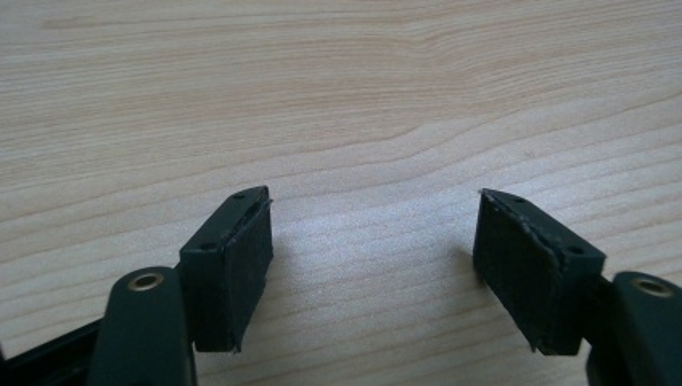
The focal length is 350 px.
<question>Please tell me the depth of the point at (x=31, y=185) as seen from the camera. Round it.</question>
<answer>5 in</answer>
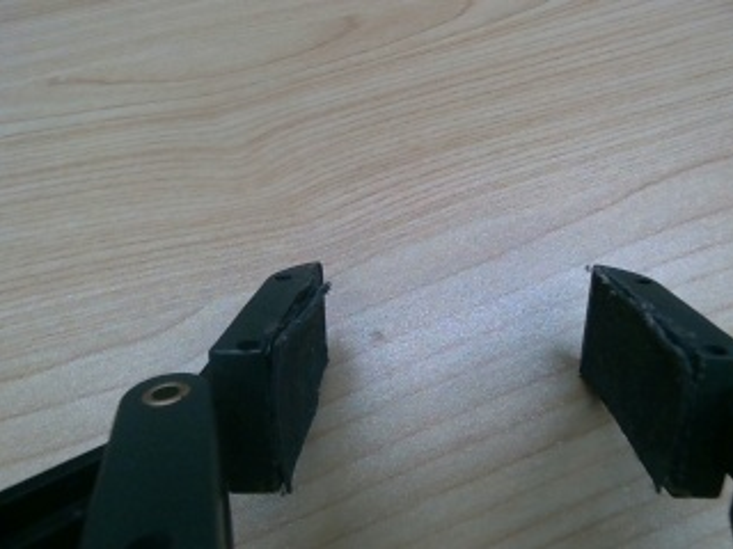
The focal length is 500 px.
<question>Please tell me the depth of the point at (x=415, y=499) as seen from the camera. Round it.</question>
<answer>4 in</answer>
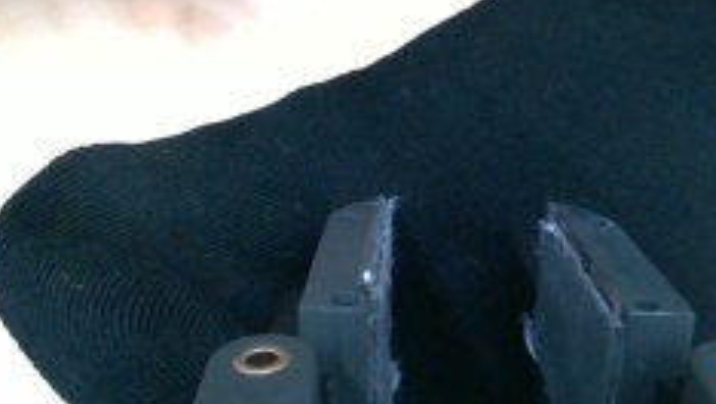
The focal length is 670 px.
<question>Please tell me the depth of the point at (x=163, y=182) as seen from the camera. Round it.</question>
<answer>4 in</answer>
